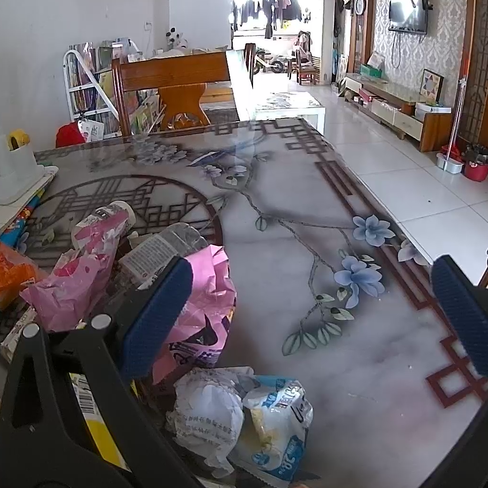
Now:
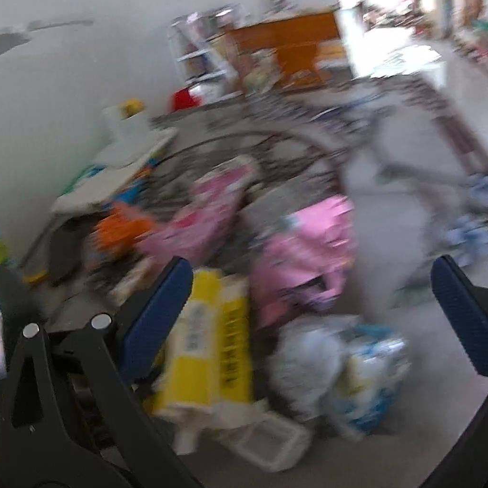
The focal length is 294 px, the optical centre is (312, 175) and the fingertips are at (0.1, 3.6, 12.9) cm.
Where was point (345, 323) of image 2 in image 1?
[239, 375]
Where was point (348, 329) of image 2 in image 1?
[245, 381]
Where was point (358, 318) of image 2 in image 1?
[250, 370]
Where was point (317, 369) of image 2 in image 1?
[222, 423]
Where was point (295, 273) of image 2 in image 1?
[182, 326]
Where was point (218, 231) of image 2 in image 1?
[100, 281]
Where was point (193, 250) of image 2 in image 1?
[75, 303]
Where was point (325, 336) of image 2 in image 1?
[222, 389]
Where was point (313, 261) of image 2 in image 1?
[198, 313]
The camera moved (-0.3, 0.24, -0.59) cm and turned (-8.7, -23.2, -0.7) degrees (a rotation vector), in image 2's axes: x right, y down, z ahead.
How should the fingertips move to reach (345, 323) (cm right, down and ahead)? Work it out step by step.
In image 1: (239, 375)
Lens distortion: too large to triangulate
Depth by eye ≈ 20.9 cm
Right of the camera ≈ 2.6 cm
Down from the camera ≈ 11.7 cm
From the fingertips = (right, down, depth) - fingertips = (2.6, 11.7, 20.9) - (0.1, 3.6, 12.9) = (2.5, 8.1, 8.0) cm
Between the fingers? no
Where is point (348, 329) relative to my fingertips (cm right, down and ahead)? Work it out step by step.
In image 1: (245, 381)
Lens distortion: too large to triangulate
Depth by eye ≈ 19.5 cm
Right of the camera ≈ 2.7 cm
Down from the camera ≈ 11.5 cm
From the fingertips = (right, down, depth) - fingertips = (2.7, 11.5, 19.5) - (0.1, 3.6, 12.9) = (2.6, 7.9, 6.6) cm
Between the fingers? no
